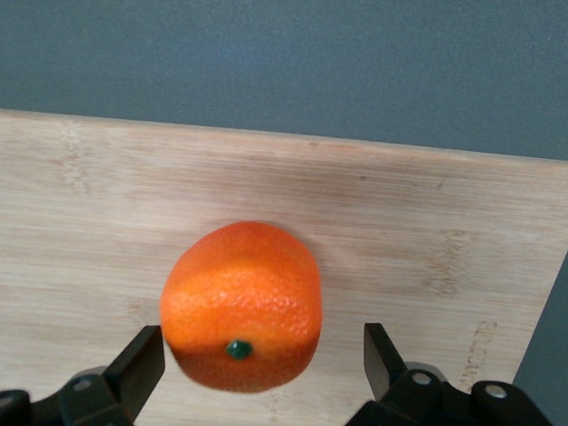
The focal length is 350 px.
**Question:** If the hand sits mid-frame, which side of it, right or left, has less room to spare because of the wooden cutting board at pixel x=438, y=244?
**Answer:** Right

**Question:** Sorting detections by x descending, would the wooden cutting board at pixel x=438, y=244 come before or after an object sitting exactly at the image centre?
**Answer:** Before

